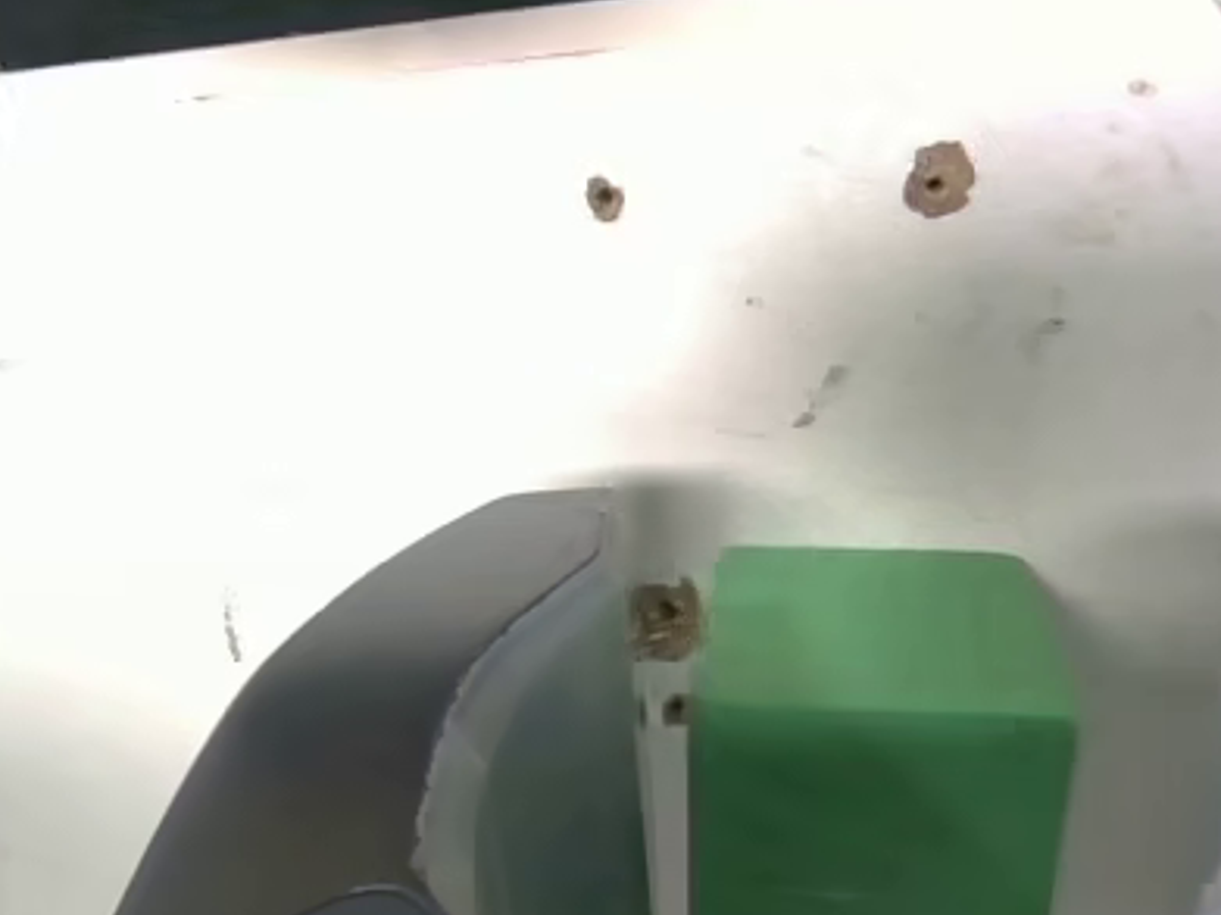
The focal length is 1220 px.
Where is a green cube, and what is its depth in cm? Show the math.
Location: (872, 769)
Endpoints: (692, 760), (1073, 773)
Span in the image = √((1073 − 692)² + (773 − 760)²) = 381 px
True span ≈ 3.9 cm
Distance from the camera = focal length × true span / span in the image = 1220 × 3.9 / 381 = 12.5 cm
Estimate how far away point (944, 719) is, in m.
0.124
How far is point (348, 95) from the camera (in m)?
0.142
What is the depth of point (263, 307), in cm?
15.5
